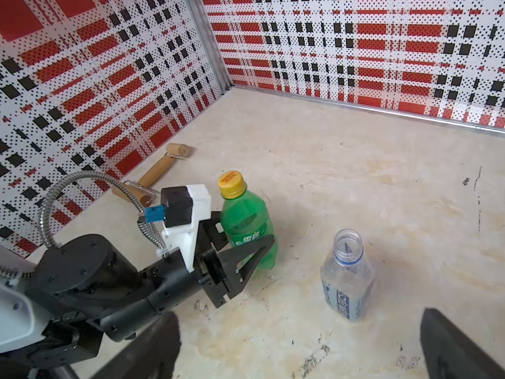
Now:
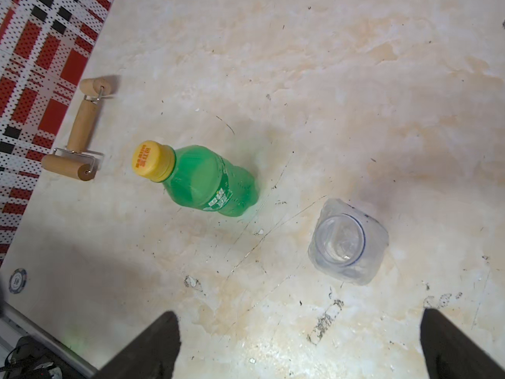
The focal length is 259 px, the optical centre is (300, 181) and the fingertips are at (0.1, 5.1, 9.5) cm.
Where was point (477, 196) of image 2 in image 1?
[443, 285]
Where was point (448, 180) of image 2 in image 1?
[422, 269]
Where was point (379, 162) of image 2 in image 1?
[374, 246]
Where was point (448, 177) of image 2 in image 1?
[423, 267]
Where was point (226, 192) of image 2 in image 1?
[260, 236]
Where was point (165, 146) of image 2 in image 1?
[243, 179]
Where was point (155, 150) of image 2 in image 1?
[238, 177]
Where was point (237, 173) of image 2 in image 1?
[271, 227]
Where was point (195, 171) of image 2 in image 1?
[249, 207]
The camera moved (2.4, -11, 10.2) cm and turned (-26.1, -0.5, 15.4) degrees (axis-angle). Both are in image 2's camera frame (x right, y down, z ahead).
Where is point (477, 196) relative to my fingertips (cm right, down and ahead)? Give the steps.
Same point in image 1: (443, 285)
Lens distortion: small, but non-square pixels can throw off triangulation
Depth by eye ≈ 27.9 cm
Right of the camera = (x − centre x) × depth ÷ focal length = (477 − 300) × 27.9 ÷ 259 = 19.1 cm
Down from the camera = (y − centre y) × depth ÷ focal length = (196 − 181) × 27.9 ÷ 259 = 1.6 cm
Offset = (right, down, depth) − fingertips = (19.1, 1.6, 27.9) − (0.1, 5.1, 9.5) = (19.0, -3.5, 18.4) cm
Between the fingers? no
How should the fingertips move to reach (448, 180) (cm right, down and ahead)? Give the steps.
Same point in image 1: (422, 269)
Lens distortion: small, but non-square pixels can throw off triangulation
Depth by eye ≈ 29.1 cm
Right of the camera = (x − centre x) × depth ÷ focal length = (448 − 300) × 29.1 ÷ 259 = 16.6 cm
Down from the camera = (y − centre y) × depth ÷ focal length = (180 − 181) × 29.1 ÷ 259 = -0.1 cm
Offset = (right, down, depth) − fingertips = (16.6, -0.1, 29.1) − (0.1, 5.1, 9.5) = (16.5, -5.2, 19.6) cm
Between the fingers? no
